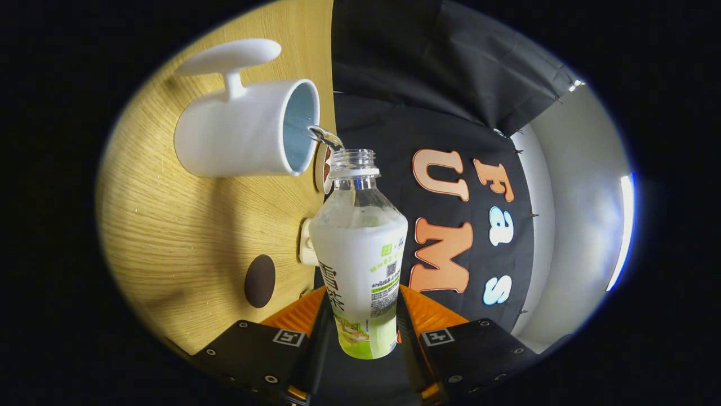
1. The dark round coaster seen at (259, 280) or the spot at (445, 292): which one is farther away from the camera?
spot at (445, 292)
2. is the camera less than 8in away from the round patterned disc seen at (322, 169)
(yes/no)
no
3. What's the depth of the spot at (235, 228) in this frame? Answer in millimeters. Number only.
183
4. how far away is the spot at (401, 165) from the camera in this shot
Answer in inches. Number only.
29
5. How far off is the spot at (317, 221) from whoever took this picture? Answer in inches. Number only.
4
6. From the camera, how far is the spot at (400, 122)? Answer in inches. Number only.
31
